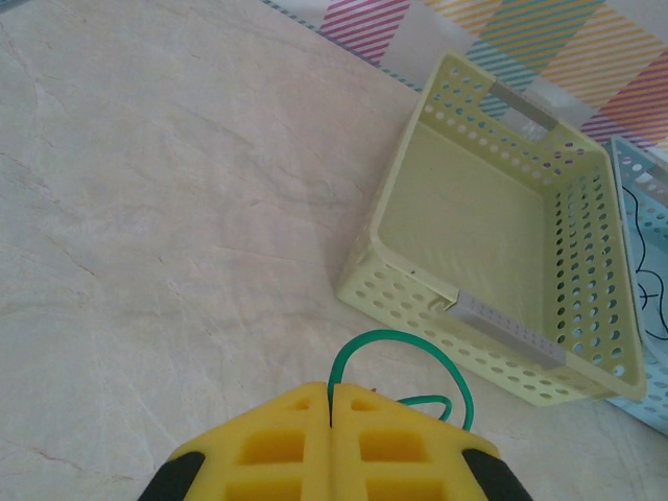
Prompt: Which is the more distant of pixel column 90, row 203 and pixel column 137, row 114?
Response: pixel column 137, row 114

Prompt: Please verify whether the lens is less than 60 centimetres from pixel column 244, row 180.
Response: yep

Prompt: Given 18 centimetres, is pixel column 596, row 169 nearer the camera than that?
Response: nope

